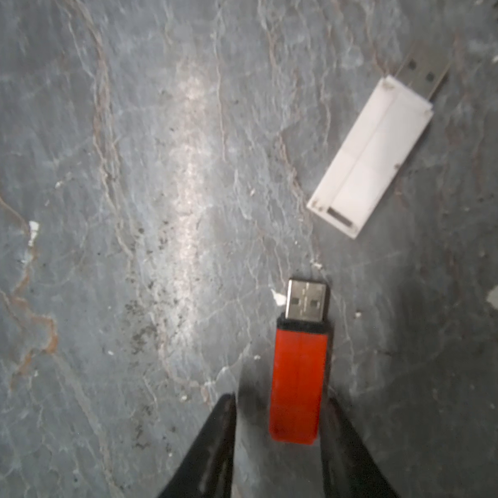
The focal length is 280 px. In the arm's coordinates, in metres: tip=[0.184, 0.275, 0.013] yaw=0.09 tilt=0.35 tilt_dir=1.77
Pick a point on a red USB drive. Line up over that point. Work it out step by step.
Red USB drive: at (298, 384)
Going straight down, the gripper lands at: (283, 408)
Offset right in the image ≈ 0.005 m
Offset up in the image ≈ 0.010 m
Image right, in the arm's axes = (cos(yaw), sin(yaw)) = (cos(0.09), sin(0.09)) = (0.996, 0.090)
Image up, in the arm's axes = (-sin(yaw), cos(yaw)) = (-0.090, 0.996)
Move = offset right · image right + offset up · image up = 0.005 · (0.996, 0.090) + 0.010 · (-0.090, 0.996) = (0.004, 0.010) m
Goal = tip + move = (0.184, 0.275) + (0.004, 0.010) = (0.188, 0.285) m
Distance to move = √(0.004² + 0.010²) = 0.011 m
Lined up to begin with (within 0.02 m)? 0.011 < 0.02, so yes
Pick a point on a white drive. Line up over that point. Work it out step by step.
White drive: at (371, 159)
Going straight down, the gripper lands at: (283, 408)
Offset right in the image ≈ 0.025 m
Offset up in the image ≈ 0.076 m
Image right, in the arm's axes = (cos(yaw), sin(yaw)) = (cos(0.09), sin(0.09)) = (0.996, 0.090)
Image up, in the arm's axes = (-sin(yaw), cos(yaw)) = (-0.090, 0.996)
Move = offset right · image right + offset up · image up = 0.025 · (0.996, 0.090) + 0.076 · (-0.090, 0.996) = (0.018, 0.078) m
Goal = tip + move = (0.184, 0.275) + (0.018, 0.078) = (0.202, 0.353) m
Distance to move = √(0.018² + 0.078²) = 0.080 m
Lined up to begin with (within 0.02 m)? 0.080 ≥ 0.02, so no
